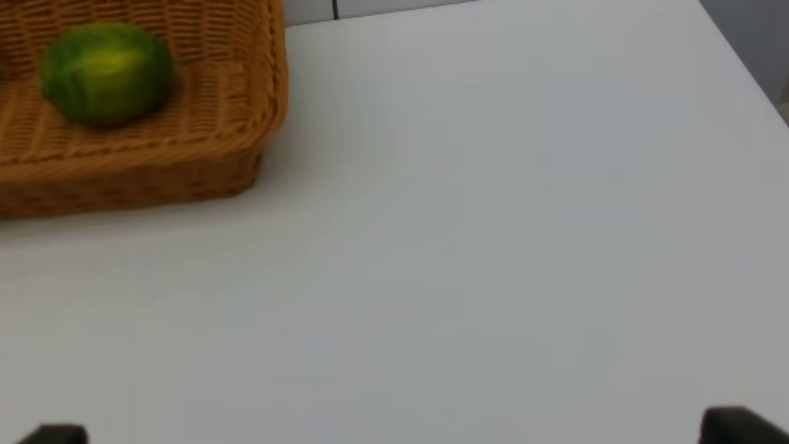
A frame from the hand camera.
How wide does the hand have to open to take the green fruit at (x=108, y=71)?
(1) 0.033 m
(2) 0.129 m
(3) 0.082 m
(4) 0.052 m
(3) 0.082 m
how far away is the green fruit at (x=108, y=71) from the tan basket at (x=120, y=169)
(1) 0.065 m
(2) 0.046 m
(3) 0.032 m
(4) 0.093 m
(4) 0.093 m
